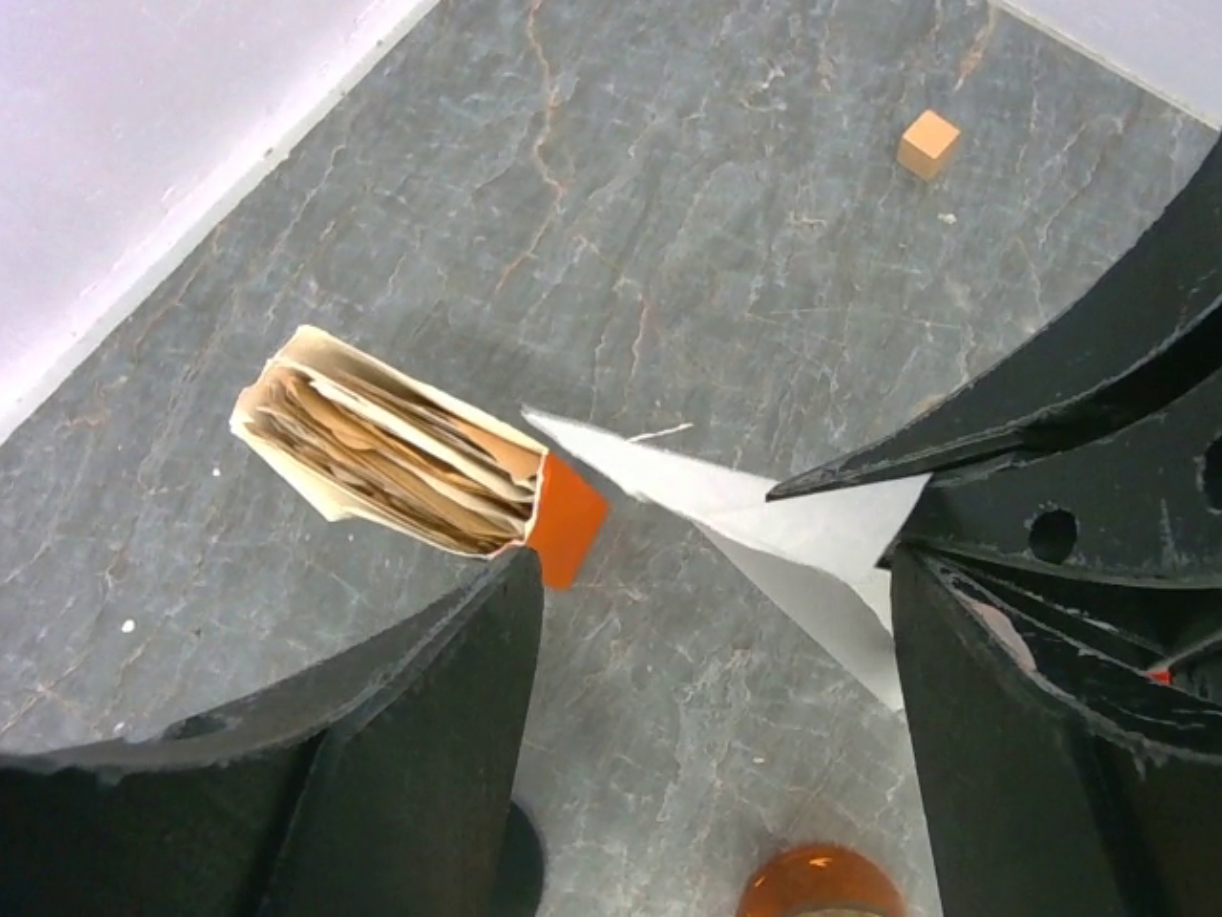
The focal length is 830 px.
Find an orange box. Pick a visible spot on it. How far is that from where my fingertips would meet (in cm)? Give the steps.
Where the fingertips would meet: pixel (712, 564), depth ~ 14.9 cm
Orange box: pixel (386, 449), depth ~ 36.3 cm
Forward = object depth - fingertip depth = 36.3 - 14.9 = 21.4 cm
Right of the fingertips ~ -14.6 cm
Down from the fingertips ~ -2.4 cm
Distance = sqrt(forward**2 + right**2 + down**2) = sqrt(21.4**2 + (-14.6)**2 + (-2.4)**2) = 26.0 cm
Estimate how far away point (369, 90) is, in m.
0.550
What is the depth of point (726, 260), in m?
0.503
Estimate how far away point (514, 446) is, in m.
0.358
